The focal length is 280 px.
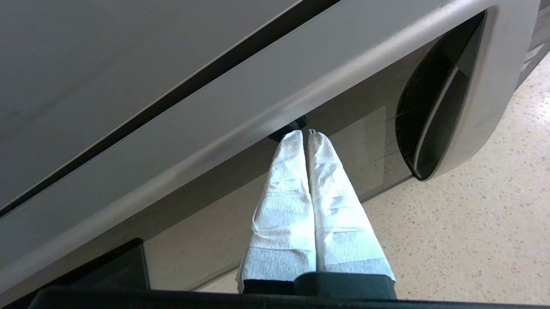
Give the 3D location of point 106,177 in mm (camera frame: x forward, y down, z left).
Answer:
(108, 9, 66)

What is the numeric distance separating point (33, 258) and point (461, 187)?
38.6 centimetres

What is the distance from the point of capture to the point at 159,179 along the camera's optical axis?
112mm

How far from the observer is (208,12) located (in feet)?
0.413

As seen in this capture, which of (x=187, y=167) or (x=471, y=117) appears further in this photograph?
(x=471, y=117)

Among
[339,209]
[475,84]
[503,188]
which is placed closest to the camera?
[339,209]

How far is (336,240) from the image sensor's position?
0.080 m

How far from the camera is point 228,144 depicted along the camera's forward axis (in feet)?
0.347

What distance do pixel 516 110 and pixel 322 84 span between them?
1.213 ft

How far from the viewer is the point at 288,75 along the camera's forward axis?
99 millimetres

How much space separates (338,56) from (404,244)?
11.75 inches

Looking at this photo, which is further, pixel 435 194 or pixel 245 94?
pixel 435 194

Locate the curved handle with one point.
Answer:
(429, 123)

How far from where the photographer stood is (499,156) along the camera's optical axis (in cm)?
32.7

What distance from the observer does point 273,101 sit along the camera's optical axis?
10.3cm

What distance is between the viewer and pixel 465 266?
0.300 metres

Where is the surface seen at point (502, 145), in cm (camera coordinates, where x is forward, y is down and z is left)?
(32.9, -1.0, -27.3)

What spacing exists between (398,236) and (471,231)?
7.8 centimetres
